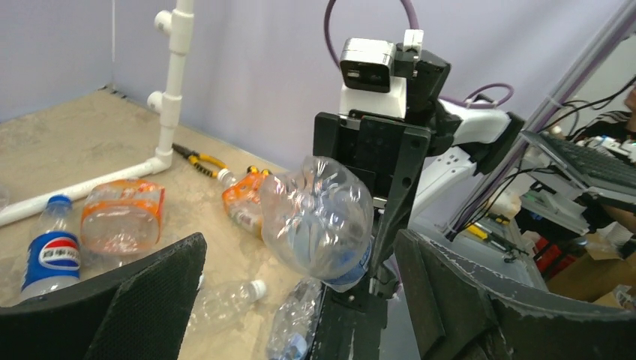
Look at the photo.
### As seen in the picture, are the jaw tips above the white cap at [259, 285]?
Yes.

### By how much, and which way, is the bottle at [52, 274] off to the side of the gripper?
Roughly 32.8 centimeters left.

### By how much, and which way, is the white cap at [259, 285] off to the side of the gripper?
Roughly 9.5 centimeters left.

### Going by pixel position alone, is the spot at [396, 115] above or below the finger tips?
The spot at [396, 115] appears above the finger tips in the shot.

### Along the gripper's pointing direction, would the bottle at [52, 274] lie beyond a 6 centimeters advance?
yes

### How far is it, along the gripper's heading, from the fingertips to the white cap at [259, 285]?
Approx. 14.4 centimeters.

